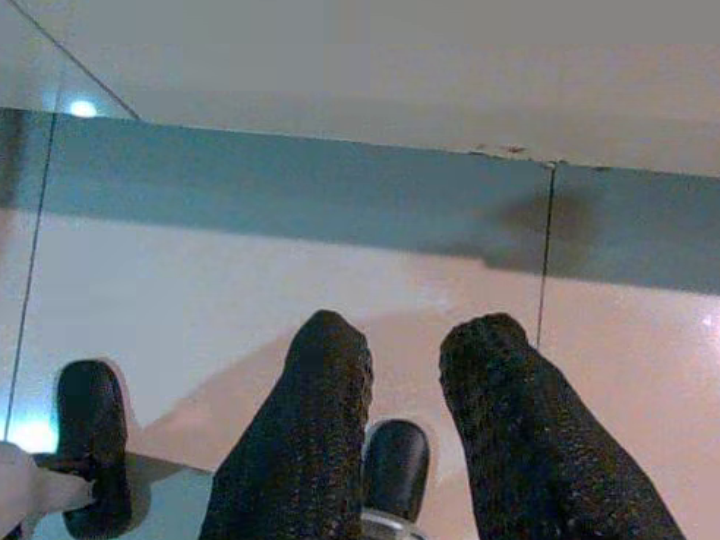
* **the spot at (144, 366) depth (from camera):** 64.6 cm
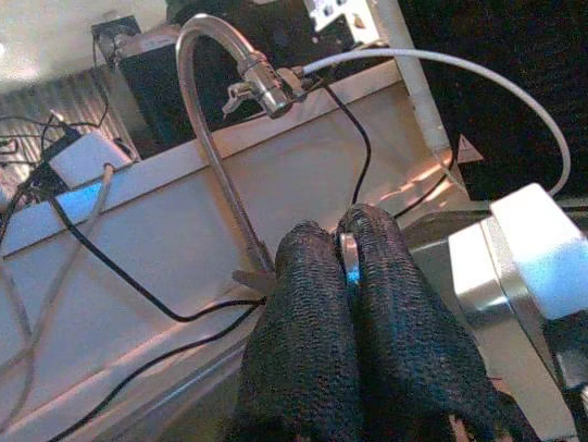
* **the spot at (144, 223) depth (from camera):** 51.3 cm
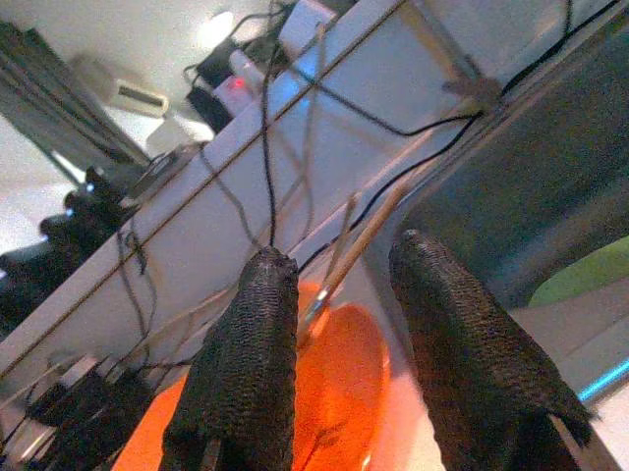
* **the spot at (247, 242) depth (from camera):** 59.3 cm
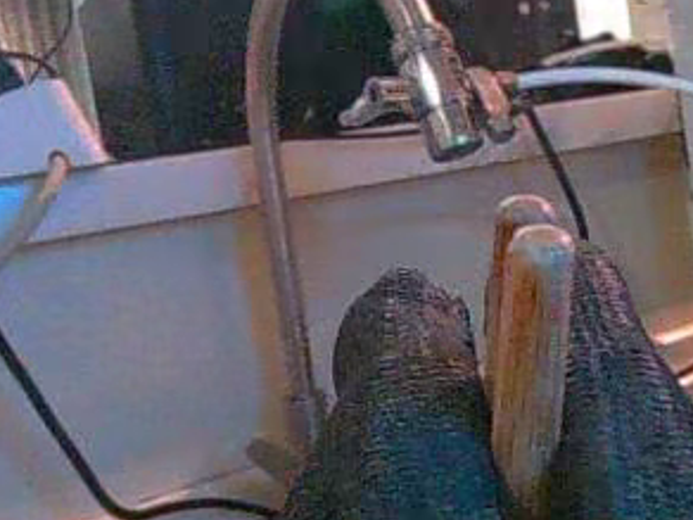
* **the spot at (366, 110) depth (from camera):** 38.9 cm
